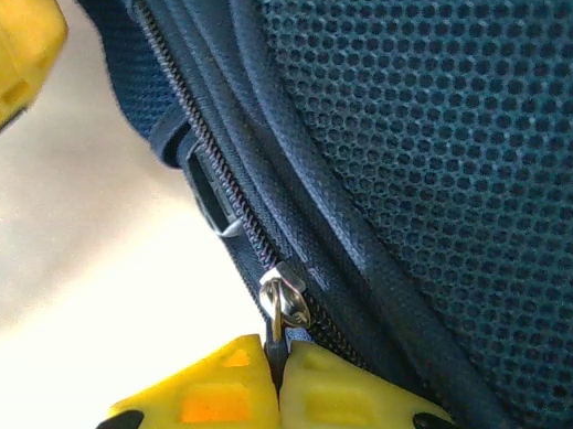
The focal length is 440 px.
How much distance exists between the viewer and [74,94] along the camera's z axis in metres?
0.22

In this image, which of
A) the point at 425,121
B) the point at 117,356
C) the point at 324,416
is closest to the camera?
the point at 324,416

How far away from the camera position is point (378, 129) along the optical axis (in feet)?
0.32

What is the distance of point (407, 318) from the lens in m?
0.09

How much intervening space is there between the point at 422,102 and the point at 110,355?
0.20m

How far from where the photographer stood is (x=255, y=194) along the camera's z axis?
10.6 centimetres

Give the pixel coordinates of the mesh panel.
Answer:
(452, 142)

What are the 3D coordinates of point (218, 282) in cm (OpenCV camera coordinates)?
(-3.1, 3.1, 19.4)

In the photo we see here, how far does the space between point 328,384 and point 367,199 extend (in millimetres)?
43

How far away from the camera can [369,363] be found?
0.09 m

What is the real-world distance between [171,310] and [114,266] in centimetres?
4.0

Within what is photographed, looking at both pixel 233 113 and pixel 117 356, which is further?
pixel 117 356

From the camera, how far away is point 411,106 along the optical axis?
0.09 metres

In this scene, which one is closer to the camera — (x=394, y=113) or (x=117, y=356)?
(x=394, y=113)

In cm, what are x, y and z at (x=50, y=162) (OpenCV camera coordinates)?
(-12.8, -2.8, 23.0)

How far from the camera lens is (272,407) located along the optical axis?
6.5 cm

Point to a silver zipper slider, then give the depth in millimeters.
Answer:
(280, 295), 95 millimeters

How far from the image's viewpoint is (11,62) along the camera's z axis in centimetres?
13.2
